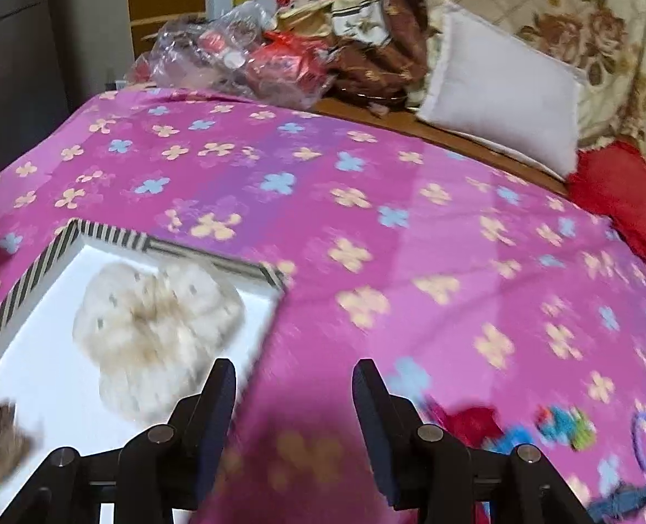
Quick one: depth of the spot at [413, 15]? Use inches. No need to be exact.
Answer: 25
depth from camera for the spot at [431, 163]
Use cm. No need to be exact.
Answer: 48
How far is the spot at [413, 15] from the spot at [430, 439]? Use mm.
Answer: 855
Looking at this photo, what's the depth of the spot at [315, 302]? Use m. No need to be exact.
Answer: 0.28
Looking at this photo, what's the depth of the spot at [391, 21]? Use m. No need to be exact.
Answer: 0.62
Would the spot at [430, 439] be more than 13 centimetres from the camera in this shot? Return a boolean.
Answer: False
